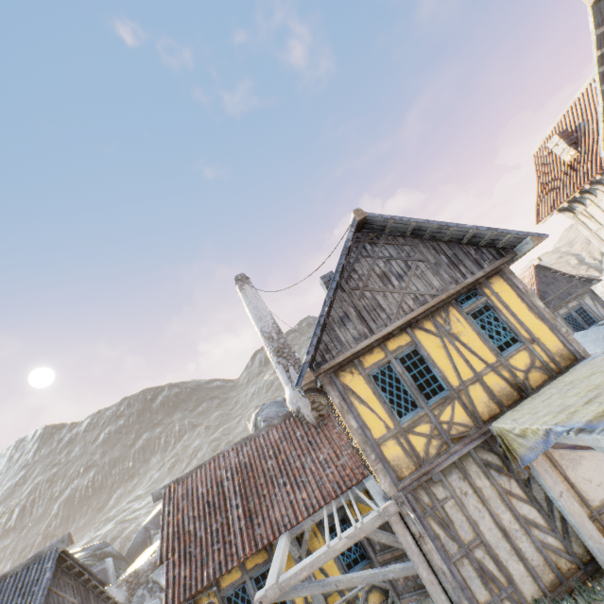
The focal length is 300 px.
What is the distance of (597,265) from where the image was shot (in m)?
50.0

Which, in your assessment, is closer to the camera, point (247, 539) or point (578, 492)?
point (578, 492)

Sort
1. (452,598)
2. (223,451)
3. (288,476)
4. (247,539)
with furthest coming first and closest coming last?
(223,451), (288,476), (247,539), (452,598)

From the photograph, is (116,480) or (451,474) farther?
(116,480)

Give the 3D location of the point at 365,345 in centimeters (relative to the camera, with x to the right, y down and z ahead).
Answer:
(153, 105, 730)

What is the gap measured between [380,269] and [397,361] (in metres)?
2.40

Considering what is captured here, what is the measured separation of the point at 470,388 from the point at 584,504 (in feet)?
9.87

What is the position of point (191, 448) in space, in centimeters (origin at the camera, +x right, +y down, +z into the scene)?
(-2654, 3519, 7264)

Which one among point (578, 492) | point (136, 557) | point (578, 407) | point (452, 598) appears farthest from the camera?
point (136, 557)

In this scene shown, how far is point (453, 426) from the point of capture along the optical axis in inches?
271

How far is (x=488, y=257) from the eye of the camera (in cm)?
801

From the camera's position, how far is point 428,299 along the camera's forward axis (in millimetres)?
7688

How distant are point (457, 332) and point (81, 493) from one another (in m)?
101

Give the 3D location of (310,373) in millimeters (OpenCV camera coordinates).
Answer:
(185, 1556, 6549)

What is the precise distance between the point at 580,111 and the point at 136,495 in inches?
3263

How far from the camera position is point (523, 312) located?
7.72m

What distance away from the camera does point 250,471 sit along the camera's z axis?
10.6 metres

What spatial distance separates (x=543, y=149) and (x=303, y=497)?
17.2 m

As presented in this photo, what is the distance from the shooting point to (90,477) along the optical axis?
7930 centimetres

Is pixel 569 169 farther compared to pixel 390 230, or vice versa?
pixel 569 169

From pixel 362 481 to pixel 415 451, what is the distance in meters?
3.18

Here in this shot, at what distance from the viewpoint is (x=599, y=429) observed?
4.23 metres

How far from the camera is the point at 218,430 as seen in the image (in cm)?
7933
